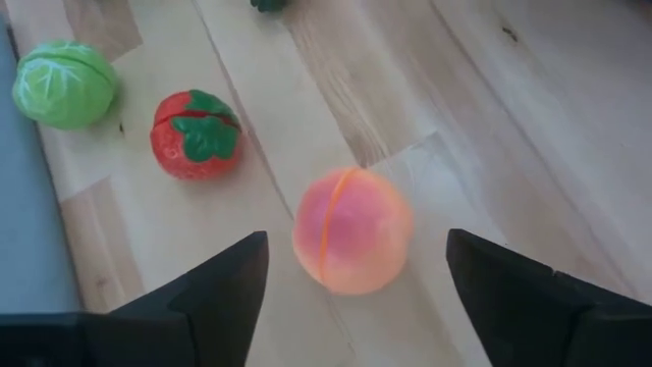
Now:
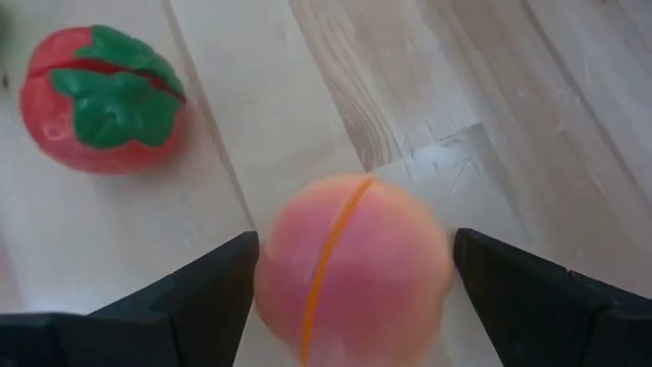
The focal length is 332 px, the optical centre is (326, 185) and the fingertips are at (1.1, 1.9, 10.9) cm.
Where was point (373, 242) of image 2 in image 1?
[360, 201]
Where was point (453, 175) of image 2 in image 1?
[420, 168]
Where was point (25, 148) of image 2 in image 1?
[141, 167]
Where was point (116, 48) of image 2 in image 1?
[204, 102]
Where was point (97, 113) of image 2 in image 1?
[195, 141]
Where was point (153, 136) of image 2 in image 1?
[224, 153]
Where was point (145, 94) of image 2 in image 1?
[219, 128]
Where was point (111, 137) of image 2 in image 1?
[202, 154]
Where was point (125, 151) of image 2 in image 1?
[209, 163]
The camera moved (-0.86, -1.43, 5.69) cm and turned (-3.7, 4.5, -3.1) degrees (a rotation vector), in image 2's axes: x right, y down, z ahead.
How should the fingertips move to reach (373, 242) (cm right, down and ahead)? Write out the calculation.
In image 1: (360, 201)
Lens distortion: small
Without the rotation = (360, 201) rotated by (3.7, -4.5, 3.1) degrees = (333, 181)
Shift in y = 181 − 242 = -61 px
Pixels from centre = 181 − 185 = -4 px
Depth = (focal length × move down − pixels from centre × move ahead) / shift = (332 × (-1.43) − (-4) × 5.69) / (-61) = (-474.76 − (-22.76)) / (-61) = -452 / (-61) = 7.4 cm
Right of the camera = (x − centre x) × depth / focal length = (373 − 326) × 7.4 / 332 = 1.0 cm
Down from the camera = (y − centre y) × depth / focal length = (242 − 185) × 7.4 / 332 = 1.3 cm
From the fingertips = (right, down, depth) − fingertips = (1.0, 1.3, 7.4) − (1.1, 1.9, 10.9) = (-0.1, -0.6, -3.5) cm
Would the fingertips close on that exact spot? maybe
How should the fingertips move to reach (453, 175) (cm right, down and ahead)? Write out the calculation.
In image 1: (420, 168)
Lens distortion: small
Without the rotation = (420, 168) rotated by (3.7, -4.5, 3.1) degrees = (394, 151)
Shift in x = 394 − 453 = -59 px
Pixels from centre = 394 − 326 = 68 px
Depth = (focal length × move right − pixels from centre × move ahead) / shift = (332 × (-0.86) − 68 × 5.69) / (-59) = (-285.52 − 386.92) / (-59) = -672.44 / (-59) = 11.4 cm
Right of the camera = (x − centre x) × depth / focal length = (453 − 326) × 11.4 / 332 = 4.4 cm
Down from the camera = (y − centre y) × depth / focal length = (175 − 185) × 11.4 / 332 = -0.3 cm
From the fingertips = (right, down, depth) − fingertips = (4.4, -0.3, 11.4) − (1.1, 1.9, 10.9) = (3.3, -2.2, 0.5) cm
Would the fingertips close on that exact spot? no
